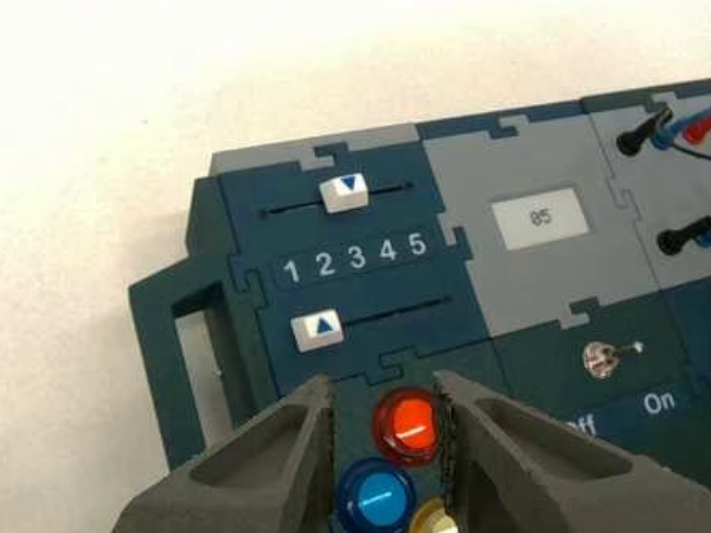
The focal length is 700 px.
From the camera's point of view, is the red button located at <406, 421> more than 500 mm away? no
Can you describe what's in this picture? A gripper is positioned over a puzzle-like panel with sliders, colored buttons, a small screen, a toggle switch and plugged-in cables, all on a pale surface.
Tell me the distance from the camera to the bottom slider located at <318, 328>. It's roughly 292 mm from the lens.
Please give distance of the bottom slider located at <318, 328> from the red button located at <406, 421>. Straight line: 53 mm.
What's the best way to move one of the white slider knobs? Grip it lightly and slide it along its slot.
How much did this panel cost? The photo can't tell me that.
